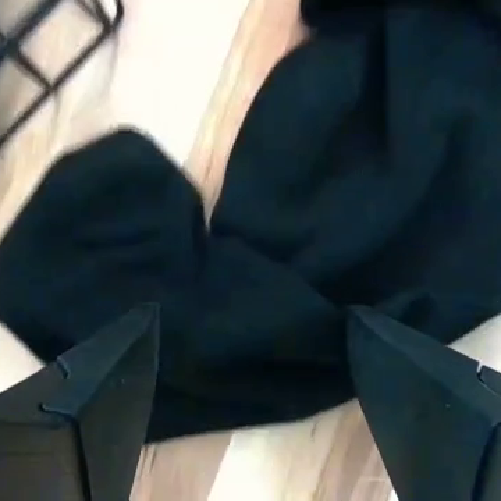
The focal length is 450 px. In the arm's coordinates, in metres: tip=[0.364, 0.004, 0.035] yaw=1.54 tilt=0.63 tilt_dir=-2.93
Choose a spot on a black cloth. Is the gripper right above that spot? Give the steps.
Black cloth: pixel (409, 112)
Going straight down, the gripper lands at: (257, 337)
Error right in the image ≈ 0.044 m
Error up in the image ≈ 0.060 m
Image right, in the arm's axes = (cos(yaw), sin(yaw)) = (cos(1.54), sin(1.54)) = (0.031, 1.000)
Image up, in the arm's axes = (-sin(yaw), cos(yaw)) = (-1.000, 0.031)
Move = error right * image right + error up * image up = 0.044 * (0.031, 1.000) + 0.060 * (-1.000, 0.031) = (-0.059, 0.046) m
Goal = tip + move = (0.364, 0.004) + (-0.059, 0.046) = (0.305, 0.050) m
Length of the move = sqrt((-0.059)^2 + 0.046^2) = 0.075 m
Lined up (within 0.02 m)? 0.075 >= 0.02, so no
